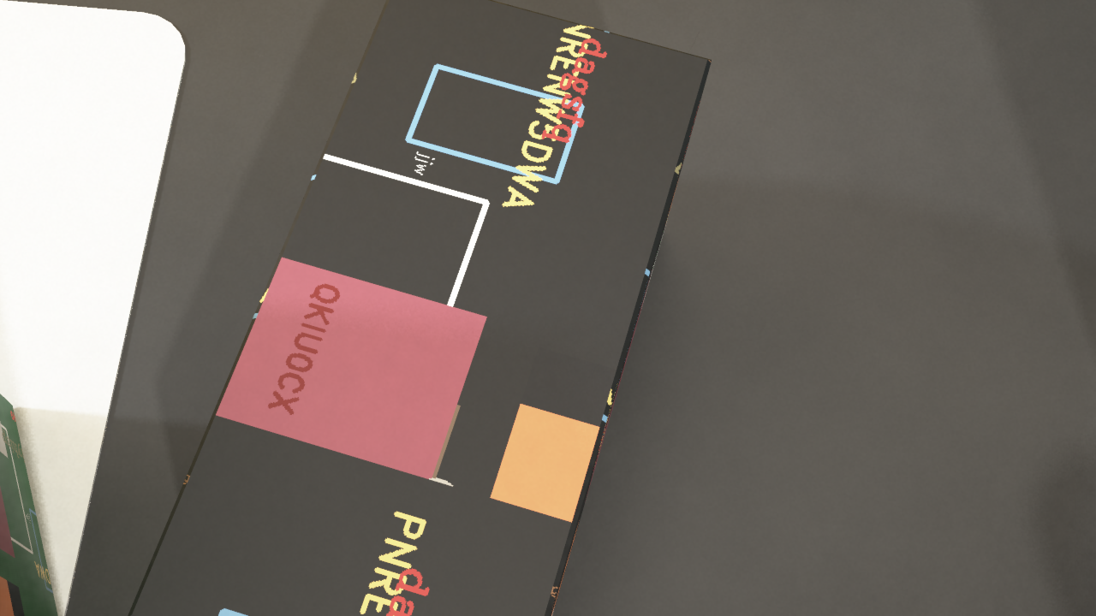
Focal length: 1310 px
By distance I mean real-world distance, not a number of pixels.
Operator: Between the spot at (x=98, y=66) and the spot at (x=136, y=565), what's the distance?
Robot: ~12.6 centimetres
Operator: The spot at (x=43, y=2) — depth?
Robot: ~33.3 centimetres
Operator: Which sits further from the lens, the spot at (x=638, y=110) or the spot at (x=98, y=66)?
Robot: the spot at (x=98, y=66)
Operator: So how much further back is the spot at (x=136, y=565) than the spot at (x=497, y=271), then?
Robot: ~5.1 centimetres
Operator: What distance is the spot at (x=223, y=360) from the camera at?
Robot: ~29.7 centimetres
Operator: distance from the spot at (x=43, y=2) to the spot at (x=235, y=421)?
Robot: ~17.1 centimetres
Operator: Can you tell if the spot at (x=235, y=421) is more than 10 centimetres away from the camera? Yes or no?
Robot: yes
